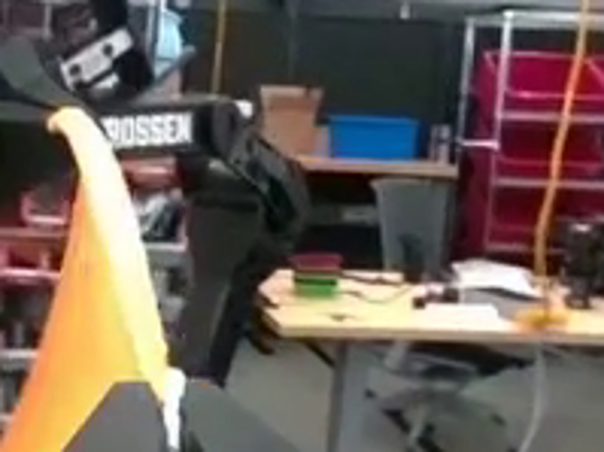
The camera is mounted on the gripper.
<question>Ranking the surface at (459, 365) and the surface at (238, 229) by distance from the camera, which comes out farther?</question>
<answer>the surface at (459, 365)</answer>
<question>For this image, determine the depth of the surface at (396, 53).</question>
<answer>4.47 m</answer>
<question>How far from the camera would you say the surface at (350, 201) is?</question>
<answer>3.98 m</answer>
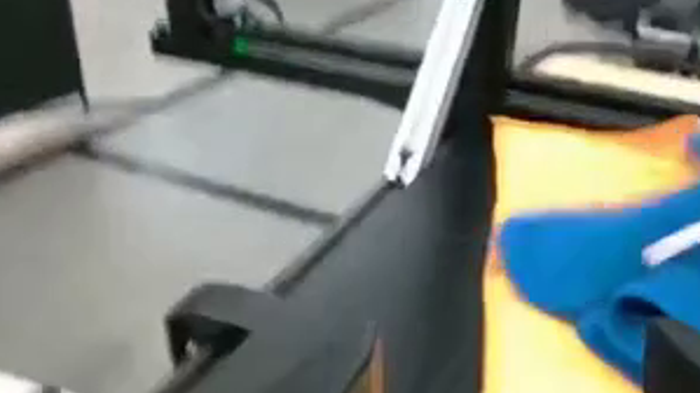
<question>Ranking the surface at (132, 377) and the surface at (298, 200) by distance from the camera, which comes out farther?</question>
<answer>the surface at (298, 200)</answer>
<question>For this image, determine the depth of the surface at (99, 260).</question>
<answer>1.78 m</answer>
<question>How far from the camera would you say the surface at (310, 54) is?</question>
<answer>0.59 m</answer>
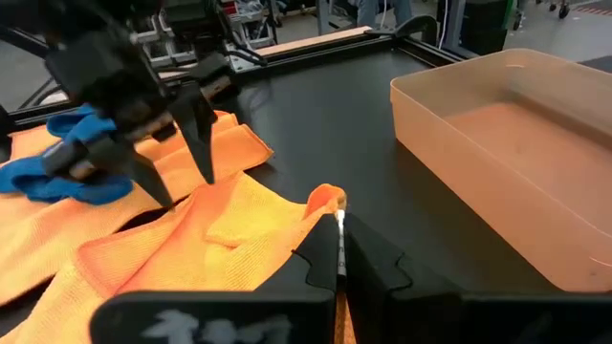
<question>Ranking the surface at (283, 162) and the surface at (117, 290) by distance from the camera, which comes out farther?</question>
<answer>the surface at (283, 162)</answer>
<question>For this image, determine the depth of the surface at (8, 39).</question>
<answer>0.42 m</answer>
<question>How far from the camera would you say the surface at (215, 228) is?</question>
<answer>0.27 m</answer>
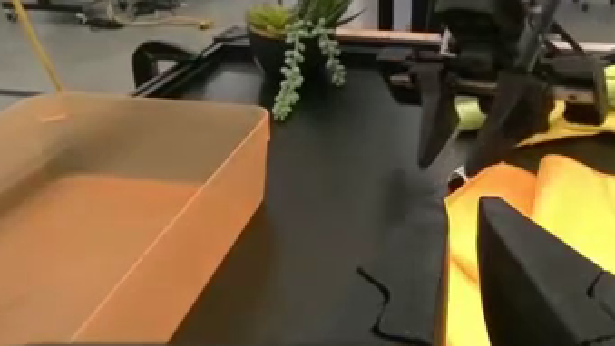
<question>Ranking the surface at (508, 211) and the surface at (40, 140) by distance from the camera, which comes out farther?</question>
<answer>the surface at (40, 140)</answer>
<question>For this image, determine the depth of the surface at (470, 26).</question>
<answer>0.41 m</answer>
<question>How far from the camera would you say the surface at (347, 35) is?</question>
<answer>0.78 m</answer>
